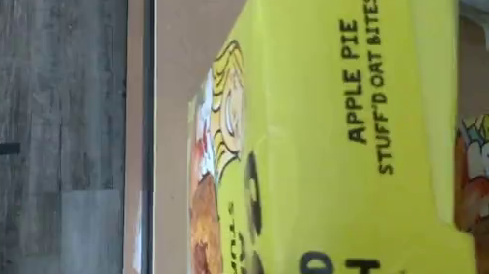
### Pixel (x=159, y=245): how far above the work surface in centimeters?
0.0 centimetres.

